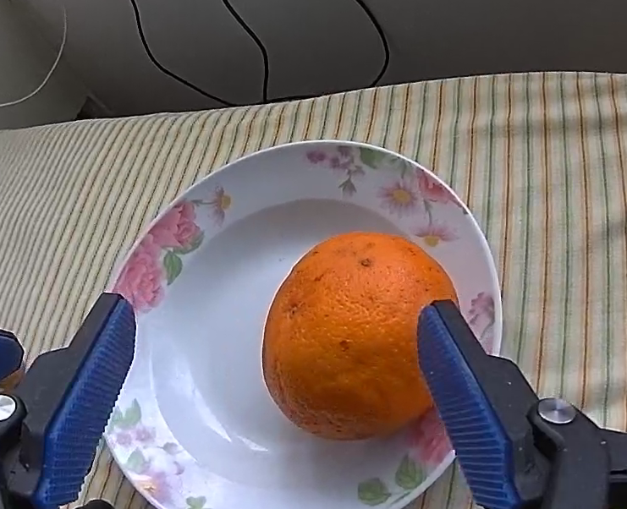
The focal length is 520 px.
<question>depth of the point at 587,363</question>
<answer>7.1 inches</answer>
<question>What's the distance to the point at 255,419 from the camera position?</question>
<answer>8.5 inches</answer>
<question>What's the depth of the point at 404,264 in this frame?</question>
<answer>6.4 inches</answer>
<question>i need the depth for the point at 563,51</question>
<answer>15.9 inches</answer>
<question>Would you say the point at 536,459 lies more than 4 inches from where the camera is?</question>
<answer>no</answer>
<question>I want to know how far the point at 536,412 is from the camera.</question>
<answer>3.1 inches</answer>
